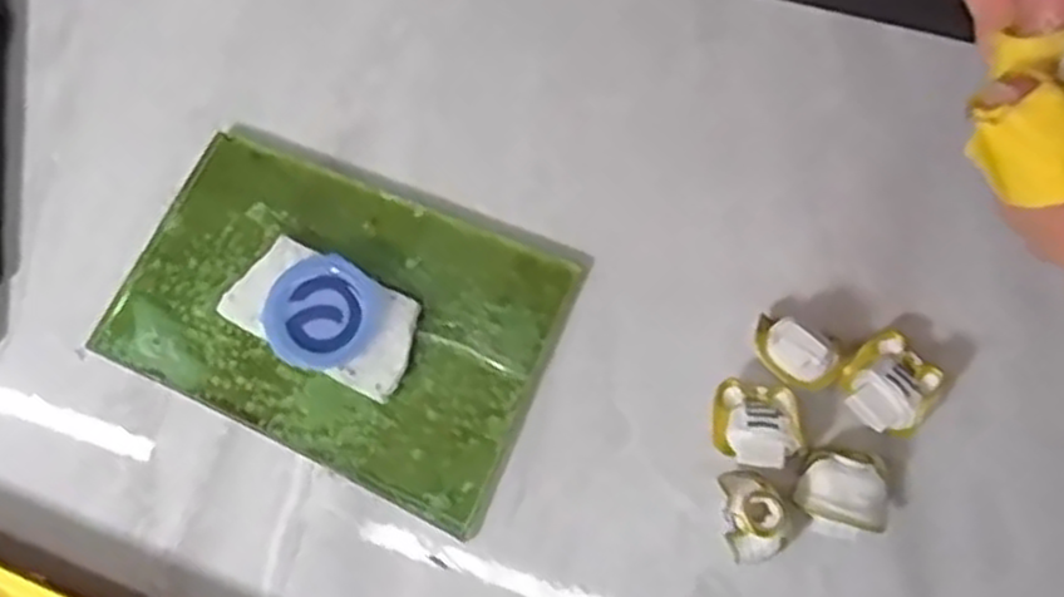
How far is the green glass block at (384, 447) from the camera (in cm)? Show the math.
Endpoints: (161, 219), (532, 401)
Real span ≈ 10.1 cm
Apparent span = √((532 − 161)² + (401 − 219)²) = 413 px
Focal length ≈ 890 px
Distance from the camera = focal length × real span ÷ apparent span = 890 × 10.1 ÷ 413 = 21.8 cm
